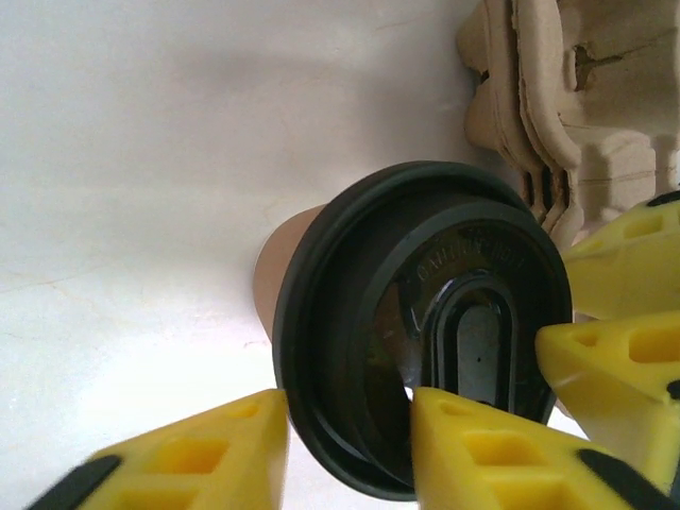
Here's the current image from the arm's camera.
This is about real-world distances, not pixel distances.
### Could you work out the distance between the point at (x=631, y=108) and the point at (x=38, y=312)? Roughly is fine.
~0.27 metres

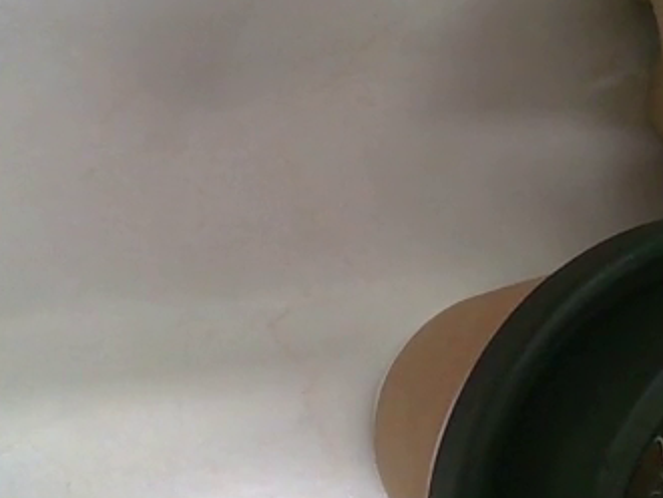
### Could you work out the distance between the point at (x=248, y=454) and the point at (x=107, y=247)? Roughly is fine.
~0.06 metres

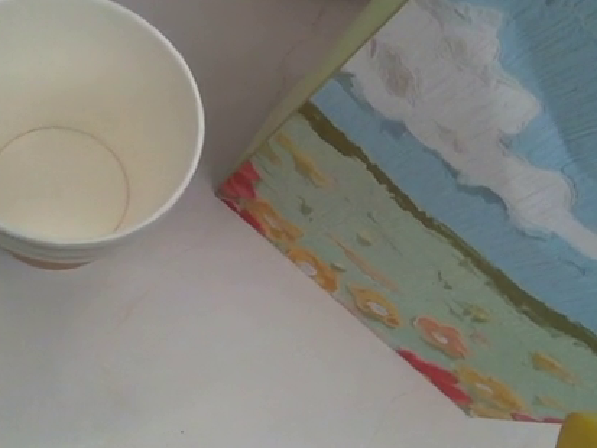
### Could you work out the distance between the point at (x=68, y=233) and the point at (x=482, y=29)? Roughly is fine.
~0.19 metres

